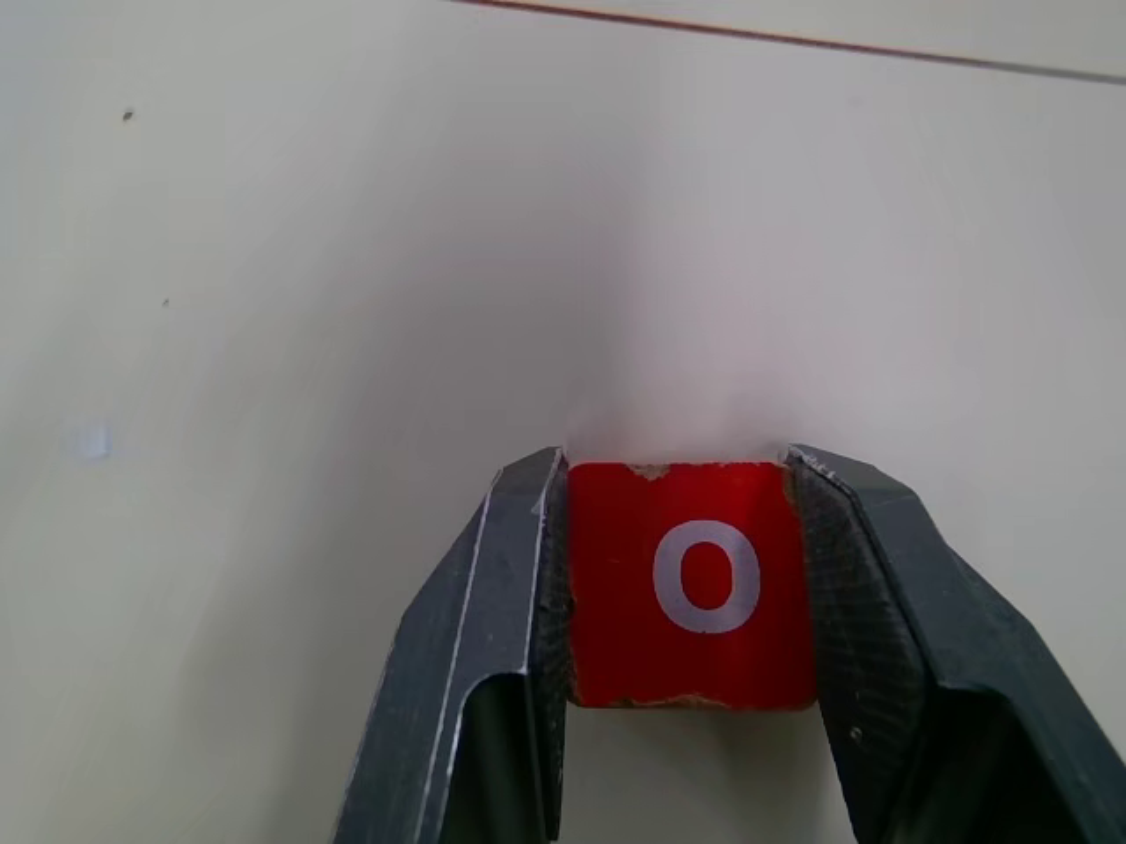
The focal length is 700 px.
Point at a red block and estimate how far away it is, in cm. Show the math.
Position in the image: (690, 616)
Endpoints: (692, 465), (692, 704)
Span in pixels = 704 - 465 = 239 px
Actual span ≈ 3.2 cm
Depth = focal length · actual span / span in pixels = 700 · 3.2 / 239 = 9.4 cm
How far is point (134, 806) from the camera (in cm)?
8.7
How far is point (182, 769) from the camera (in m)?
0.089
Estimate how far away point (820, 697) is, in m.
0.085
